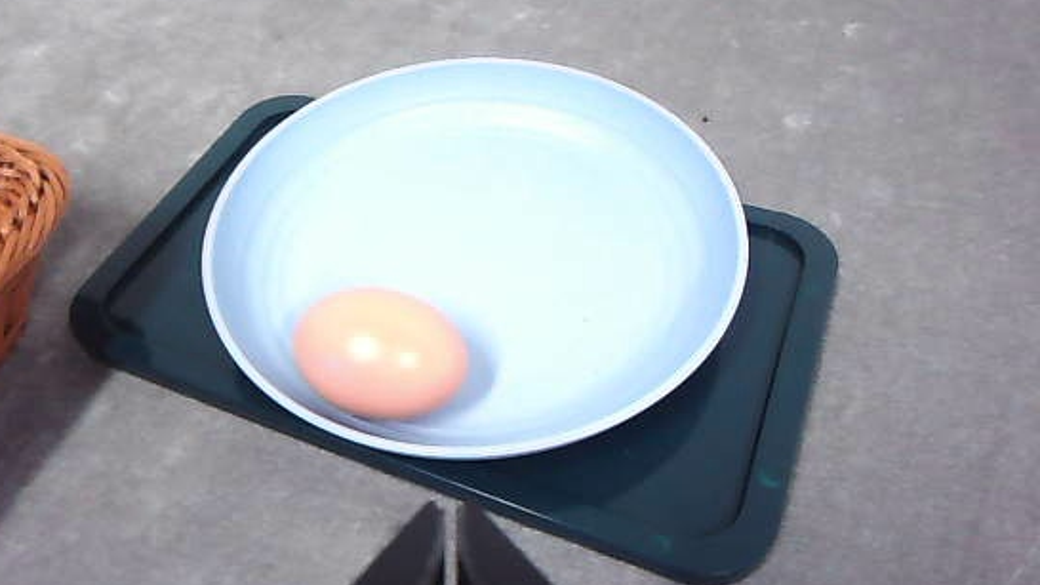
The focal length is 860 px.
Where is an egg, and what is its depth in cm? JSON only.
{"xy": [381, 355], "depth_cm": 27.1}
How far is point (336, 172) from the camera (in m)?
0.367
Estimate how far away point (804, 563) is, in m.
0.265
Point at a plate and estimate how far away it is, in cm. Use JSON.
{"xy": [530, 197], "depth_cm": 35.9}
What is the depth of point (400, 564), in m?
0.101
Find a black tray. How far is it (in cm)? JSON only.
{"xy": [679, 492], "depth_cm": 27.6}
